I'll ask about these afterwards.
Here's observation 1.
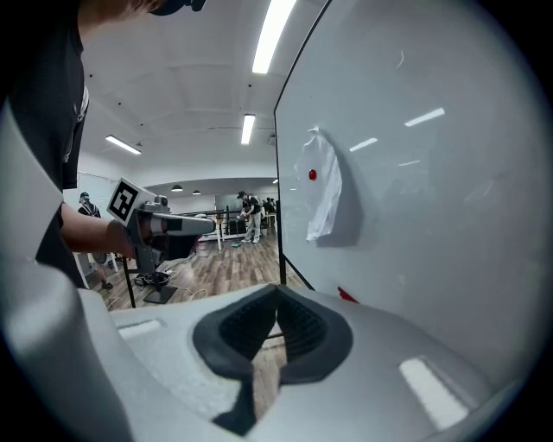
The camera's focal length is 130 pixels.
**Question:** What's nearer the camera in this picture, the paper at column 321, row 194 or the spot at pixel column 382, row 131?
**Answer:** spot at pixel column 382, row 131

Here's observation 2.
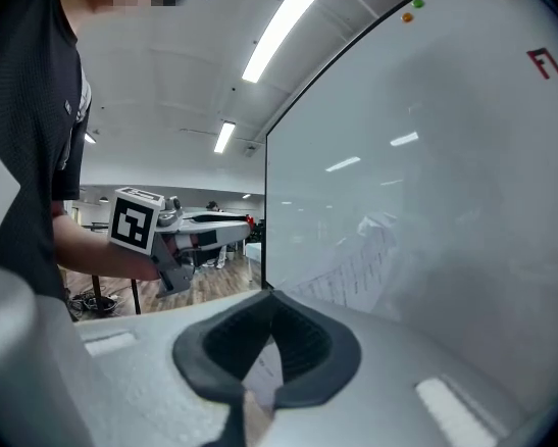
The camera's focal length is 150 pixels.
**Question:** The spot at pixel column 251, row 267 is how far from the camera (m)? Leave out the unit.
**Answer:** 3.17

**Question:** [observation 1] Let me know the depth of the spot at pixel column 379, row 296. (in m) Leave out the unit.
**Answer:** 0.17

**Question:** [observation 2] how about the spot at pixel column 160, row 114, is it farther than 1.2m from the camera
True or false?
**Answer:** True.

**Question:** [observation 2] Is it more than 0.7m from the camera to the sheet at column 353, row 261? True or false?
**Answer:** False.

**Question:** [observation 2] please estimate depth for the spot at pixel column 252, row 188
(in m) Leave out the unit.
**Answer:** 5.14

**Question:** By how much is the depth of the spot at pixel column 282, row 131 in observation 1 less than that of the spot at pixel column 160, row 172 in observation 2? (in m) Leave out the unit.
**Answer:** 3.00

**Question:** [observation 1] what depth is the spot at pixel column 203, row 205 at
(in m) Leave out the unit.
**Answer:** 5.04

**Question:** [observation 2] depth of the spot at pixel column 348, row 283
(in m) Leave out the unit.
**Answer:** 0.37

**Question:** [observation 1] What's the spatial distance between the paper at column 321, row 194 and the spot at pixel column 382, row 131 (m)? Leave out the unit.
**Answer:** 0.20

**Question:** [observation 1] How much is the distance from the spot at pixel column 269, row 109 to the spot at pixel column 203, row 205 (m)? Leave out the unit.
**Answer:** 4.33

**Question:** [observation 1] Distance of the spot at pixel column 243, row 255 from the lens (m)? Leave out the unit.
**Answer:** 3.12

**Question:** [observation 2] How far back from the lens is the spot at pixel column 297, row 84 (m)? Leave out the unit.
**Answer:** 2.26

